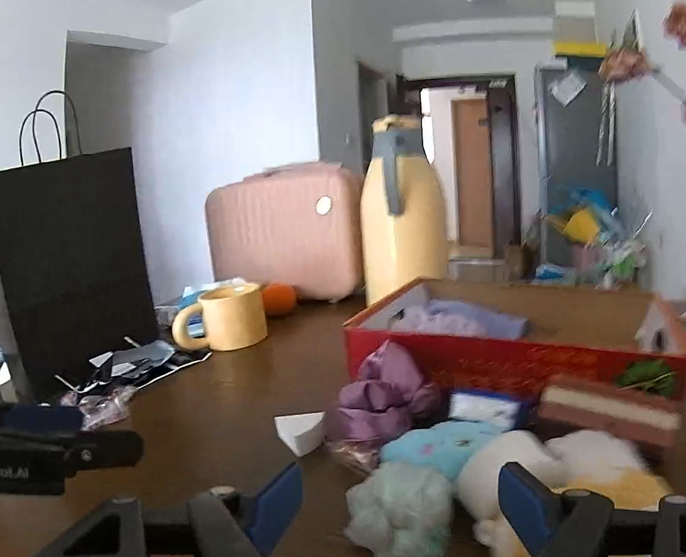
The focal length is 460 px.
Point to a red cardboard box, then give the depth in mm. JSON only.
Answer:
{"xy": [516, 356], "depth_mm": 369}

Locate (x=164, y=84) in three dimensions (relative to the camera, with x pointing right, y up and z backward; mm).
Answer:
(-1527, 1682, -3411)

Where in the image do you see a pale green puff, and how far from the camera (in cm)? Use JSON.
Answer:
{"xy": [400, 515], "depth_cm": 21.6}

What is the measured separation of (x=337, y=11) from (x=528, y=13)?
1908 mm

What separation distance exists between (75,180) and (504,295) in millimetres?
643

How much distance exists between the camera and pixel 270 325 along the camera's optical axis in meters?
0.742

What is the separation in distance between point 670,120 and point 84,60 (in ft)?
15.537

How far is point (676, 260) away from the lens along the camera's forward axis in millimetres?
1481

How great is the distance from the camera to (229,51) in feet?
10.239

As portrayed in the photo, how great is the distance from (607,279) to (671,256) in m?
0.464

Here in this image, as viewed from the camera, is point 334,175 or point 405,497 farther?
point 334,175

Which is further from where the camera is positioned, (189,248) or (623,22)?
(189,248)

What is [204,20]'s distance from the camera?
10.335ft

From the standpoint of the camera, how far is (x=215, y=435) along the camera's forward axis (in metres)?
0.405

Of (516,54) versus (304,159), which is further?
(516,54)

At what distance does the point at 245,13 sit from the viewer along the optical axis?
9.861 feet

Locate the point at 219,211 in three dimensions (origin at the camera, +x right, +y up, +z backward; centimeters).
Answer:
(-23.7, 13.3, -85.1)

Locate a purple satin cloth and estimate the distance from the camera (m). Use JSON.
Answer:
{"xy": [381, 395], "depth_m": 0.336}

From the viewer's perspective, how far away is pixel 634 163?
2.193 metres

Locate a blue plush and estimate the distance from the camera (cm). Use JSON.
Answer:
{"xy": [443, 441], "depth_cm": 28.7}

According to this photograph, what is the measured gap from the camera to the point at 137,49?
3.264 meters
